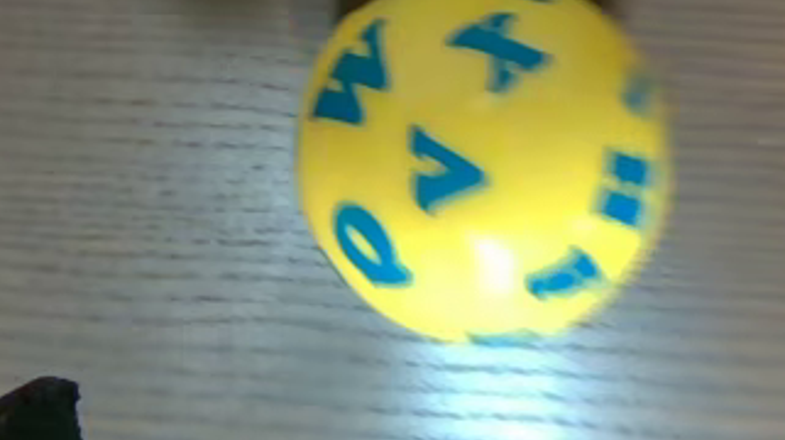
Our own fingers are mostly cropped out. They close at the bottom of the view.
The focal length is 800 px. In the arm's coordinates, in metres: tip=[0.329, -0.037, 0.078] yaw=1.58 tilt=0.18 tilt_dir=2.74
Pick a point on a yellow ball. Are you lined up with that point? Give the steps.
Yellow ball: pixel (485, 169)
Spot straight below the gripper: (432, 311)
Offset right in the image ≈ 0.007 m
Offset up in the image ≈ 0.024 m
Image right, in the arm's axes = (cos(yaw), sin(yaw)) = (cos(1.58), sin(1.58)) = (-0.009, 1.000)
Image up, in the arm's axes = (-sin(yaw), cos(yaw)) = (-1.000, -0.009)
Move = offset right · image right + offset up · image up = 0.007 · (-0.009, 1.000) + 0.024 · (-1.000, -0.009) = (-0.024, 0.007) m
Goal = tip + move = (0.329, -0.037) + (-0.024, 0.007) = (0.305, -0.030) m
Length of the move = √((-0.024)² + 0.007²) = 0.025 m
Lined up (within 0.02 m)? 0.025 ≥ 0.02, so no
